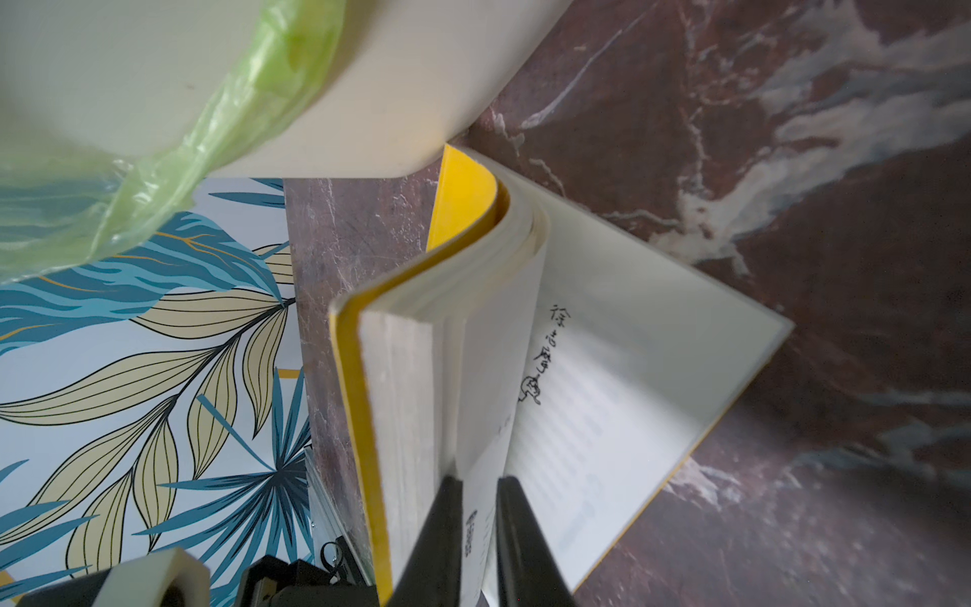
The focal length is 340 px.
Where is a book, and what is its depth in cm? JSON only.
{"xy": [544, 355], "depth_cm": 14.7}
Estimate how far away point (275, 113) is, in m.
0.082
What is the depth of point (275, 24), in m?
0.063
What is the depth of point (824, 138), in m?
0.077
